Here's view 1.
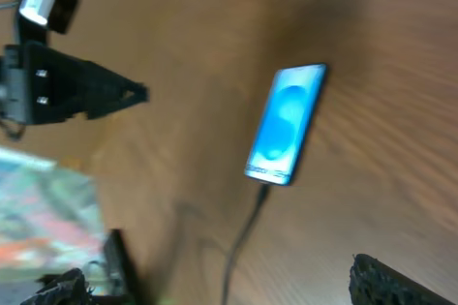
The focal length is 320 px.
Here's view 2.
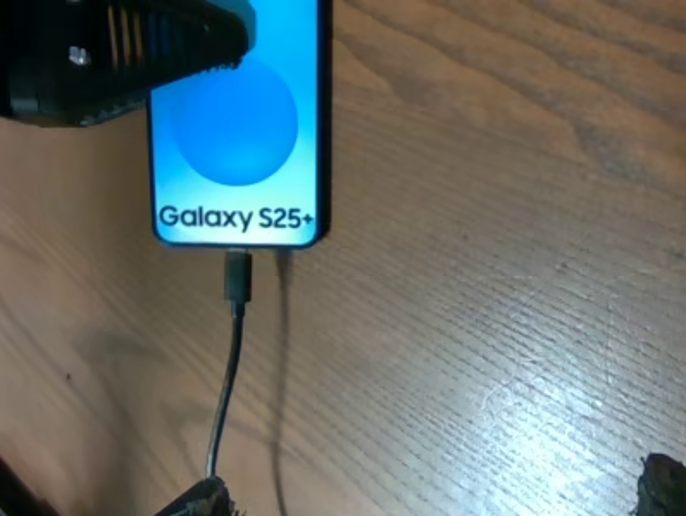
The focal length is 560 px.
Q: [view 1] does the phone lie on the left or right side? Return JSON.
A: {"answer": "right"}
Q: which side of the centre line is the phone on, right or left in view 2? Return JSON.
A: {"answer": "left"}
